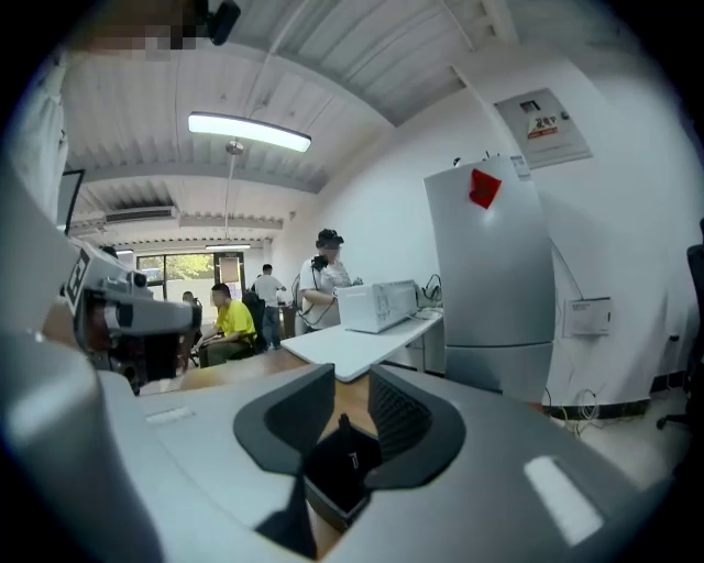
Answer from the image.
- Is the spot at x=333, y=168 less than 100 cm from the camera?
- No
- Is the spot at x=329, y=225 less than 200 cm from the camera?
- No
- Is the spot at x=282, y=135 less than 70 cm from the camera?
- No
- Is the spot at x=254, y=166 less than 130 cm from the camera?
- No
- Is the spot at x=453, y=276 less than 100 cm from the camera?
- Yes
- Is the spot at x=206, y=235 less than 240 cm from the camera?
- No
